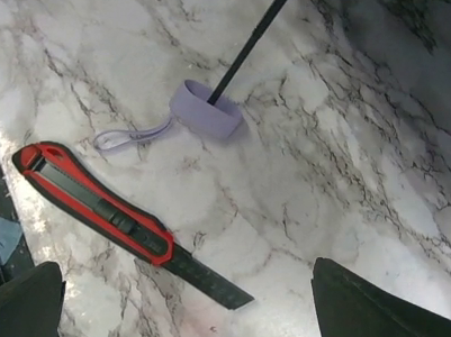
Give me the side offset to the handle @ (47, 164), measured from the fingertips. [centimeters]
left 11

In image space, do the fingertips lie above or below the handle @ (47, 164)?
below

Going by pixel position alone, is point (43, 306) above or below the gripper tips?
below

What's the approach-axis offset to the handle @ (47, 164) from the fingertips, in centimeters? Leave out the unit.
17

